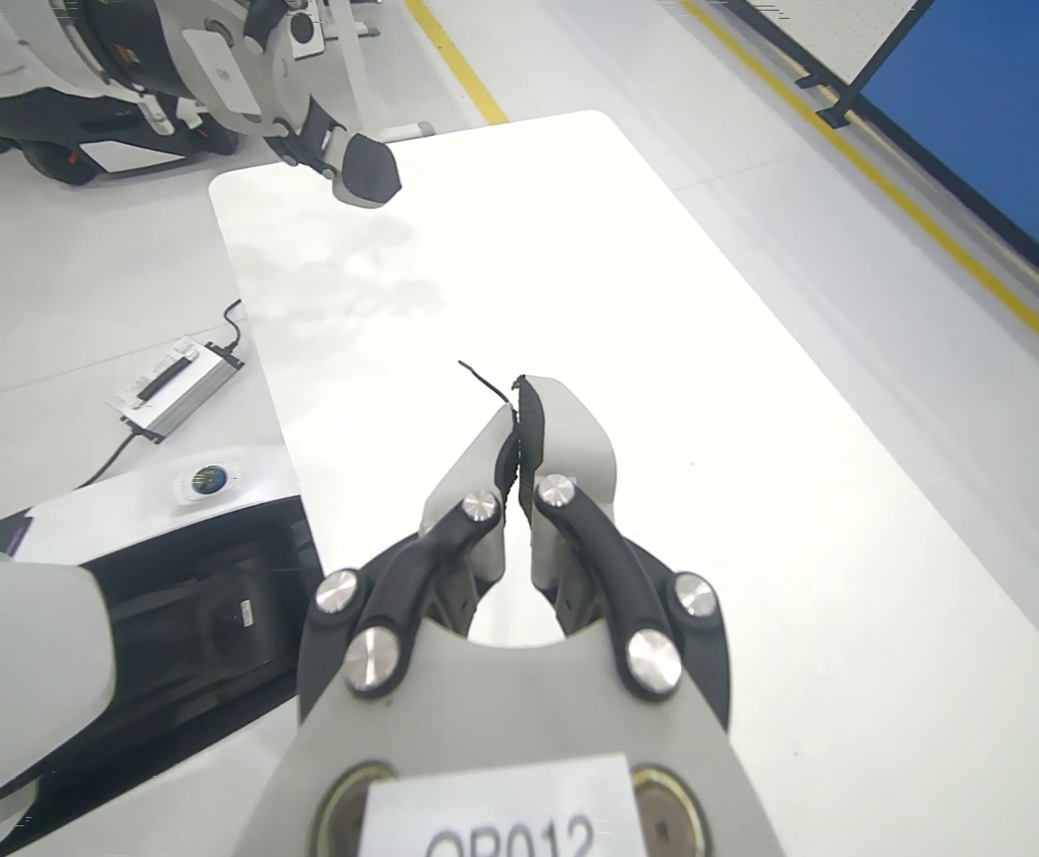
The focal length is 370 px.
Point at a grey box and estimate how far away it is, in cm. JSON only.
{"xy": [173, 391], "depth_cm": 95.7}
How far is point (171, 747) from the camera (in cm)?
50.7
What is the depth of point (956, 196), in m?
1.49
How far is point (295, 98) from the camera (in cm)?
22.3
